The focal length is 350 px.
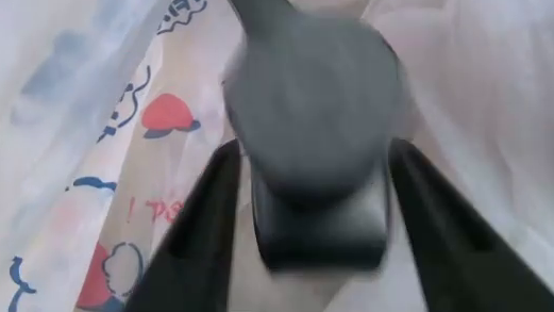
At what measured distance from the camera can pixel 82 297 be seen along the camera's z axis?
0.17 m

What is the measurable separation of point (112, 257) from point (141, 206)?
0.03 m

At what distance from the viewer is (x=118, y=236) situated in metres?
0.17

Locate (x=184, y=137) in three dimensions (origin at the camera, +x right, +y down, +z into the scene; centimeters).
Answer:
(-5.0, -1.0, 18.9)

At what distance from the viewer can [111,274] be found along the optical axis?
0.17 metres

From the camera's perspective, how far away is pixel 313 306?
15.0cm

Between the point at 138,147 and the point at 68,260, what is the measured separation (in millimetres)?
60

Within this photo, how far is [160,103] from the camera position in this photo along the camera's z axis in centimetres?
17.6

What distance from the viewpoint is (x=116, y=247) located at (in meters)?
0.17

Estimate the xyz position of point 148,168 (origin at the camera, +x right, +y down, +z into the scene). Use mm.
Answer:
(-66, 7, 178)

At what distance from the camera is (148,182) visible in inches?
7.03

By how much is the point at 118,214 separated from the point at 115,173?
26 mm

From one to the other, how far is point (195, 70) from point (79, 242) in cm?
9.6

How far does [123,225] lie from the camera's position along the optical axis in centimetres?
17.2

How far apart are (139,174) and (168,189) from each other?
0.66 inches

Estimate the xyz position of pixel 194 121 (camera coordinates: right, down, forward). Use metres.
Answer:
(-0.045, -0.019, 0.189)

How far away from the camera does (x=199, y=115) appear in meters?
0.19
